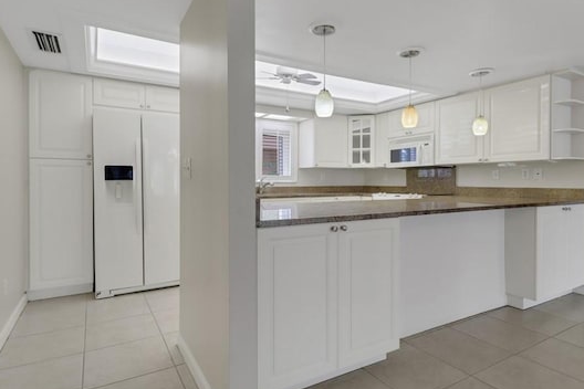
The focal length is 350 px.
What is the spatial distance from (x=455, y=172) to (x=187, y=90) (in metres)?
3.68

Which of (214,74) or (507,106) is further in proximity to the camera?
(507,106)

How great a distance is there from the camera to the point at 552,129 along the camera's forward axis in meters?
3.23

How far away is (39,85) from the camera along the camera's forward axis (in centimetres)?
318

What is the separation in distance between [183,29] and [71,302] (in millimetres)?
2617

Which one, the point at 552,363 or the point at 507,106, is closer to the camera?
the point at 552,363

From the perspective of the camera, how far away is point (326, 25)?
7.81 feet

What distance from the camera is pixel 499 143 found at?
11.9 feet

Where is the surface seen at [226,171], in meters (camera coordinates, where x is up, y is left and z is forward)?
(0.10, 0.28, 1.48)

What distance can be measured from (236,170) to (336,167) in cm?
388

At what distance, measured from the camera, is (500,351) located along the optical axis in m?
2.25

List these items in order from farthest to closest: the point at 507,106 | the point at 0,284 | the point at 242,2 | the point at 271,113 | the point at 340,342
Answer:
the point at 271,113
the point at 507,106
the point at 0,284
the point at 340,342
the point at 242,2

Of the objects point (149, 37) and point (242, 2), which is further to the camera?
point (149, 37)

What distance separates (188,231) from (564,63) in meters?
3.51

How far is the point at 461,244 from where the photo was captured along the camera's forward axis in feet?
8.85

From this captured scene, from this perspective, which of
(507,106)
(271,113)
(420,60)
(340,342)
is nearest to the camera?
(340,342)

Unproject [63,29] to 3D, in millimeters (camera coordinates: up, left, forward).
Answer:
(1138, 1573, 2383)

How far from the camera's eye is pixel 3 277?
240cm

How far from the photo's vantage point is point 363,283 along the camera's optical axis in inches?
76.1

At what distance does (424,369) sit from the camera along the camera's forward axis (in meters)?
2.04

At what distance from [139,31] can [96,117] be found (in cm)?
123

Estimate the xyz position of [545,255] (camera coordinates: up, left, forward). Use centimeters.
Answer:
(-52, -215, 293)

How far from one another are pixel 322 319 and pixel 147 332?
1493mm
